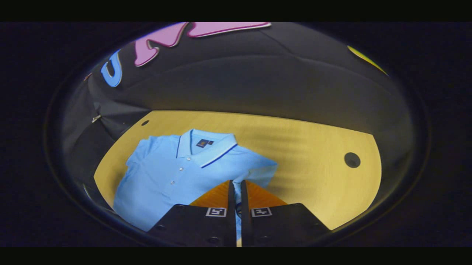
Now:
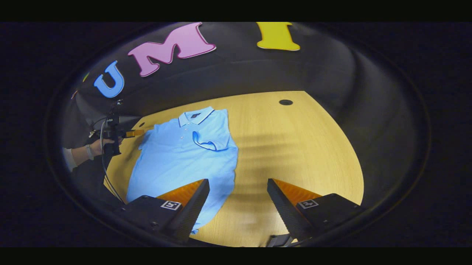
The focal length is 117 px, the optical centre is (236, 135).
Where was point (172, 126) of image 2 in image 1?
[168, 148]
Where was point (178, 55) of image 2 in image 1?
[190, 32]
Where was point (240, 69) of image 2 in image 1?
[307, 80]
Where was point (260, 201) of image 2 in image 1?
out of view
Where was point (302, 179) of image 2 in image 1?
out of view
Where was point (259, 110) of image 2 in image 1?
[311, 170]
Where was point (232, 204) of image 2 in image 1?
out of view
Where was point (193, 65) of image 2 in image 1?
[217, 52]
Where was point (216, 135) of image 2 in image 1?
hidden
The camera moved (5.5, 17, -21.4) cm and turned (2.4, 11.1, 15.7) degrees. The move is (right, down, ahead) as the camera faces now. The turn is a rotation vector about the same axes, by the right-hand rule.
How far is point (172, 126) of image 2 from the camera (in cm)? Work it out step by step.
Match in image 1: (168, 148)
Lens distortion: too large to triangulate
Depth ≈ 48.1 cm
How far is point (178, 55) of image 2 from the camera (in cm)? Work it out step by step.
Match in image 1: (190, 32)
Lens distortion: too large to triangulate
Depth ≈ 33.2 cm
